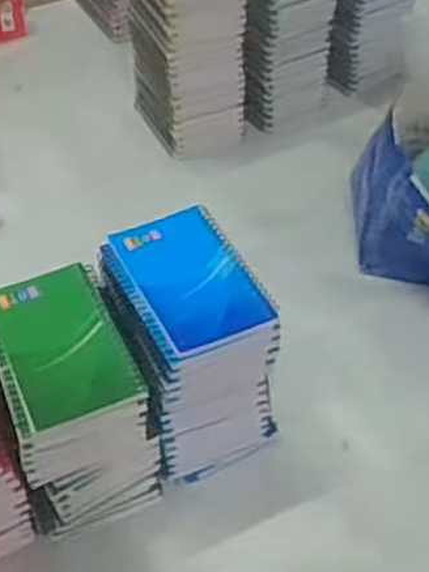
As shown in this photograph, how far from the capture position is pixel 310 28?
100.2 centimetres

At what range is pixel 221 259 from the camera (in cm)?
67.5

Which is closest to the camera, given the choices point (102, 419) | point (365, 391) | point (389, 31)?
point (102, 419)

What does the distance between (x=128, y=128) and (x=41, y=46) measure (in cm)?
26.1

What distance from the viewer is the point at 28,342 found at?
24.39 inches

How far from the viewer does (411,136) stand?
0.930 meters

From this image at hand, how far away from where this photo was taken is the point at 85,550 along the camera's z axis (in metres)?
0.695

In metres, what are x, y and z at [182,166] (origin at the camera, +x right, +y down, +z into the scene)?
(-0.036, -0.138, 0.981)

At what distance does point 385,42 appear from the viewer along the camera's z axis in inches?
42.62

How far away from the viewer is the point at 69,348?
2.023 ft

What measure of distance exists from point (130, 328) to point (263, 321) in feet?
0.341

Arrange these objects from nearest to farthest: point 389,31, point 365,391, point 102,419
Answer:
point 102,419, point 365,391, point 389,31

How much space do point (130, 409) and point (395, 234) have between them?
37.2 centimetres

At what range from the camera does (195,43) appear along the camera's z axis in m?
0.917

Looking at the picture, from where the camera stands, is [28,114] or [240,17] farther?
[28,114]

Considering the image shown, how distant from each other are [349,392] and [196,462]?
0.163 metres

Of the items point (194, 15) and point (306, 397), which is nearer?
point (306, 397)

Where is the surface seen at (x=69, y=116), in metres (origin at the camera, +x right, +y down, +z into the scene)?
(-0.188, -0.219, 1.082)

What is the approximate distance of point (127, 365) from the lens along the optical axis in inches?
23.91

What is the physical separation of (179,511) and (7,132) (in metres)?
0.547

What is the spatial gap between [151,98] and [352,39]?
0.863 feet

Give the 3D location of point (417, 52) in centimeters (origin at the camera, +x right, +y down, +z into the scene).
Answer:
(21.8, -24.9, 91.0)
